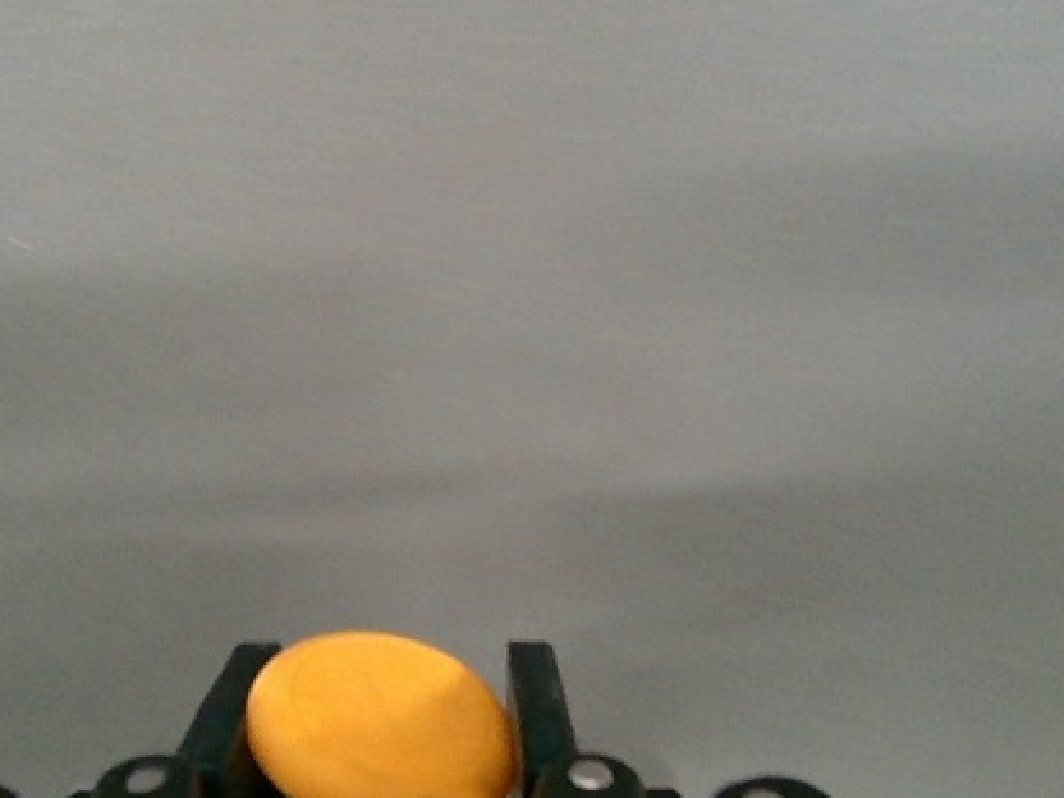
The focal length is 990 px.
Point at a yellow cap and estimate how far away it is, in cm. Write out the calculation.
Location: (374, 730)
Edge pixels: (257, 682), (508, 790)
Span in pixels = √((508 - 257)² + (790 - 682)²) = 273 px
Actual span ≈ 3.6 cm
Distance from the camera = focal length · actual span / span in pixels = 990 · 3.6 / 273 = 13.1 cm
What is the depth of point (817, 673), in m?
0.261
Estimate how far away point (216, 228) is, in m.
0.229
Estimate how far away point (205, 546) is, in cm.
25.3
